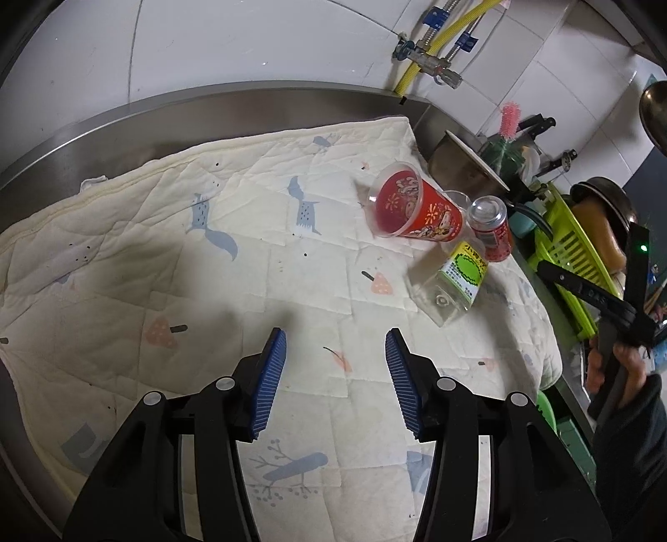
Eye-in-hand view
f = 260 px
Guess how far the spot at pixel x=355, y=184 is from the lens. Around 34.8cm.
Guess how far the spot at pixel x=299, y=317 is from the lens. Around 20.7cm.
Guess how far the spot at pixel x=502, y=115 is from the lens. Around 45.0cm.
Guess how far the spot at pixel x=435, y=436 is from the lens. Around 6.2cm.
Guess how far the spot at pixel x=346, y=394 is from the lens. Around 18.6cm.
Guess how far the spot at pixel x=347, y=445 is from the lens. Around 16.1cm.
